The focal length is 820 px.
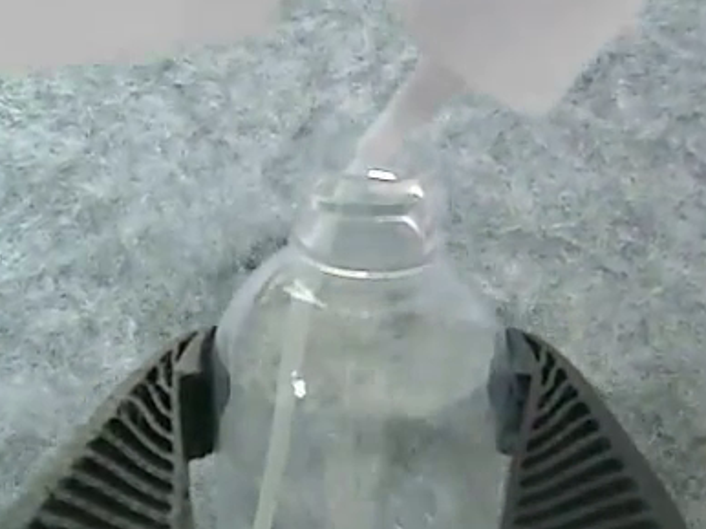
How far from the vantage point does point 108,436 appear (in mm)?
104

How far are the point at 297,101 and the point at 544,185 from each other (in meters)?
0.081

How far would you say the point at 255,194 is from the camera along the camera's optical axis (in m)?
0.242

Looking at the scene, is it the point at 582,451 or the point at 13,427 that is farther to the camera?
the point at 13,427

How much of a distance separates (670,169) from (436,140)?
2.91 inches

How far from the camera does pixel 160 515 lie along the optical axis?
98 millimetres

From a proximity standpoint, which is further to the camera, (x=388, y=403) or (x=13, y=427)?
(x=13, y=427)

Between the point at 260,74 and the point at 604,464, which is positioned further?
the point at 260,74

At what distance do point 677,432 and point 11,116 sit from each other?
210 millimetres

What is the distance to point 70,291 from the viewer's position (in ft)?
0.742

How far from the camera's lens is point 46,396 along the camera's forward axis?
213mm

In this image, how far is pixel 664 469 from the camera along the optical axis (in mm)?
207

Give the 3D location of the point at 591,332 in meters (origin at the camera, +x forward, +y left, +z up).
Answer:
(0.224, -0.065, -0.019)

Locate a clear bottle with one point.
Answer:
[350,456]

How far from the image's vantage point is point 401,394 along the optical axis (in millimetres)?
118

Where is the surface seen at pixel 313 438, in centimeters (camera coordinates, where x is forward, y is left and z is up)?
(12.0, 0.6, -2.5)

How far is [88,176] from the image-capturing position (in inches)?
9.58

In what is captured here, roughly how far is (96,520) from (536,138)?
0.195 meters
